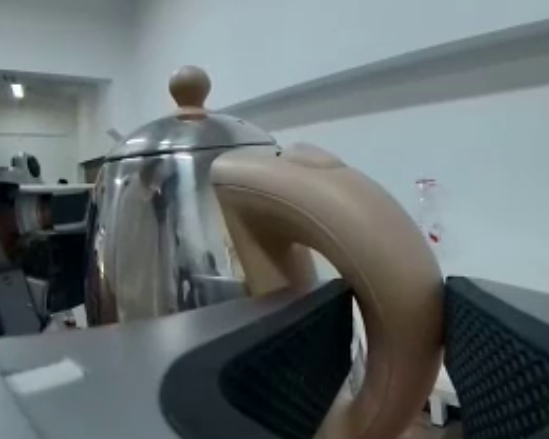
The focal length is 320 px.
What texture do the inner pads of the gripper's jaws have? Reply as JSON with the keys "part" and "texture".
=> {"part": "inner jaw pads", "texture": "raised, bumpy grid"}
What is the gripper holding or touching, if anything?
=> The gripper's jaws are around the tan curved handle of a shiny metal kettle.
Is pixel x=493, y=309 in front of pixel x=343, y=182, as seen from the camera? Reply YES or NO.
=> YES
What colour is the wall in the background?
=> White
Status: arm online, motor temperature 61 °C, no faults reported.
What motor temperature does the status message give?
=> 61 °C
